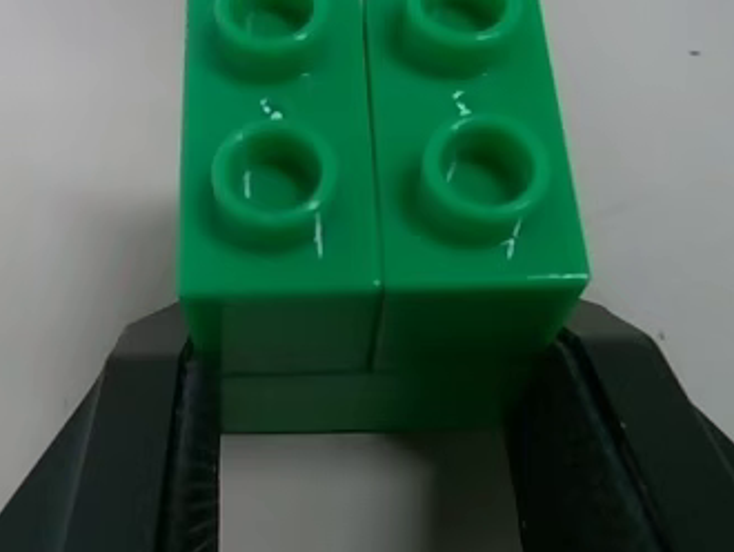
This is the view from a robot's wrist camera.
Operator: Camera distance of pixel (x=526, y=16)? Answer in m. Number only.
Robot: 0.089
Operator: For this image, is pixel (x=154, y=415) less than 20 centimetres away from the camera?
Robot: yes
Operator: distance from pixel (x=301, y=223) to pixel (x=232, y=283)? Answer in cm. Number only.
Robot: 0.8
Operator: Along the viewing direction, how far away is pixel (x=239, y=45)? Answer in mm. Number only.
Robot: 81
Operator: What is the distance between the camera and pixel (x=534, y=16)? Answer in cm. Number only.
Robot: 8.9
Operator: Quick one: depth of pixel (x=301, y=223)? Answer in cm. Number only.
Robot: 7.4
